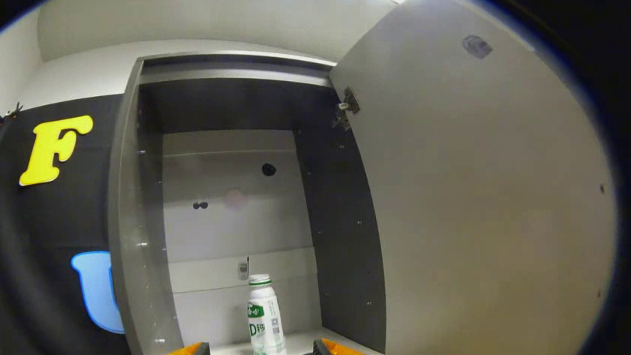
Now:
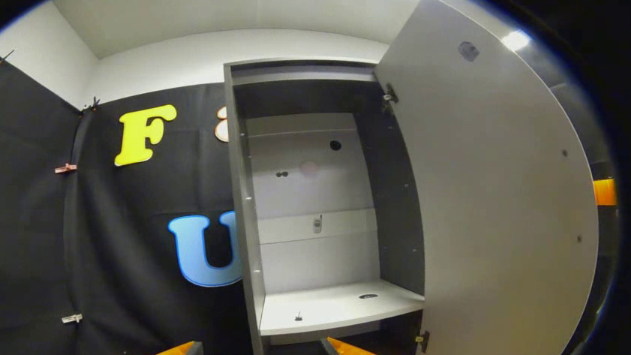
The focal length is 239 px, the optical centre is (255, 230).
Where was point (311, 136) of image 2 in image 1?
[240, 158]
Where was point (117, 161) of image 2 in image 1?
[22, 180]
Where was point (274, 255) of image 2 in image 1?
[190, 307]
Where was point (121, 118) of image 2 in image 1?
[36, 128]
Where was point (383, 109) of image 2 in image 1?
[334, 124]
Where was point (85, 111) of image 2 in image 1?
[6, 118]
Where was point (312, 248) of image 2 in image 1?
[236, 297]
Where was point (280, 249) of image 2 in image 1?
[197, 298]
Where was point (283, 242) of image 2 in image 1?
[200, 291]
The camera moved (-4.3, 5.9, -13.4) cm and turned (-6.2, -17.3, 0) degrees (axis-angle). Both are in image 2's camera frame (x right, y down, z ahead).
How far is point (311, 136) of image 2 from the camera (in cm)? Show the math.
In image 1: (240, 158)
Lens distortion: too large to triangulate
Estimated depth ≈ 68.4 cm
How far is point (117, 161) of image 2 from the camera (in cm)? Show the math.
In image 1: (22, 180)
Lens distortion: too large to triangulate
Estimated depth ≈ 89.2 cm
